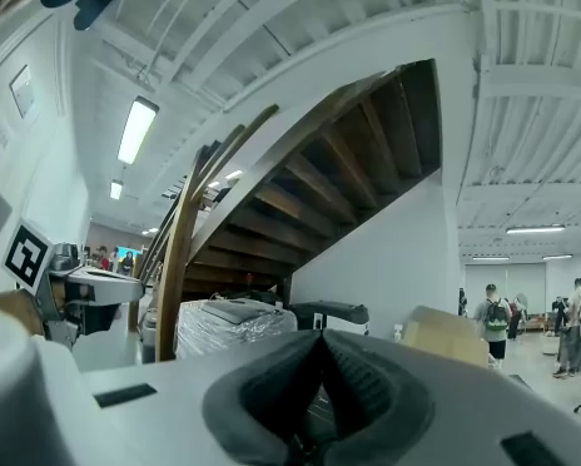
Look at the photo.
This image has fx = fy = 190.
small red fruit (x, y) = no small red fruit visible
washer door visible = no
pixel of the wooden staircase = <297, 170>
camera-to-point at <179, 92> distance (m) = 1.3
